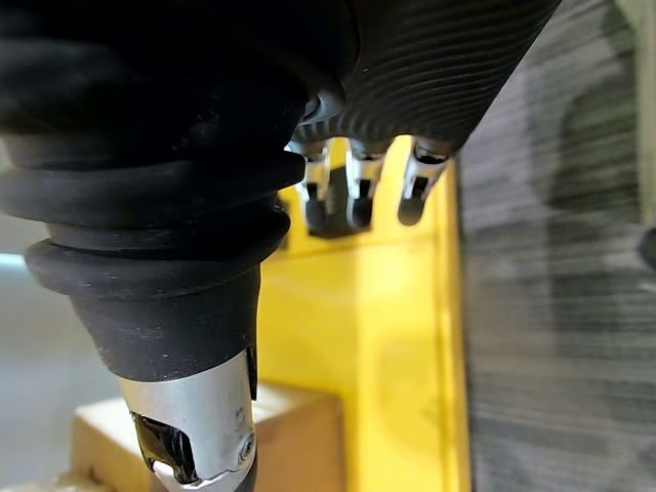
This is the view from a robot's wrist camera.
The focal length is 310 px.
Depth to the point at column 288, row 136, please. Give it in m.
0.06
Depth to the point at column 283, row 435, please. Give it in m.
0.38
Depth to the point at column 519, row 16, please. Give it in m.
0.06
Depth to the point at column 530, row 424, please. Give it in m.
0.50
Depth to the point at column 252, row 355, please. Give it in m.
0.07
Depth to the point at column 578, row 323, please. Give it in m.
0.47
